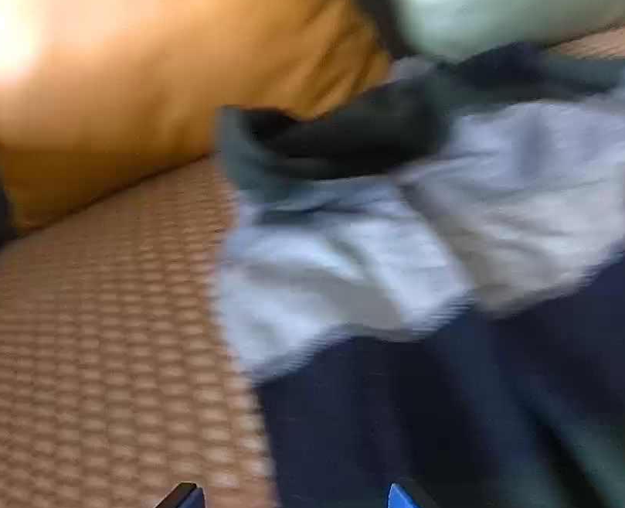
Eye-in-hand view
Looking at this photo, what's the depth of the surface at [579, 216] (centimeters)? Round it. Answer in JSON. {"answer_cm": 35}
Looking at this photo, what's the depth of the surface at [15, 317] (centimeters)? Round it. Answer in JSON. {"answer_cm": 47}
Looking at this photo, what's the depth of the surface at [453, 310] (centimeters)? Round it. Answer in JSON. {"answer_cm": 32}
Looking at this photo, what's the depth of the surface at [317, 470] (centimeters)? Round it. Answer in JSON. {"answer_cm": 26}
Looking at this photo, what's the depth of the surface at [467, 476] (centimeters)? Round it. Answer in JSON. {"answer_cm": 24}
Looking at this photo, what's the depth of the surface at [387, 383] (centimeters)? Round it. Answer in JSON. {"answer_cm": 29}
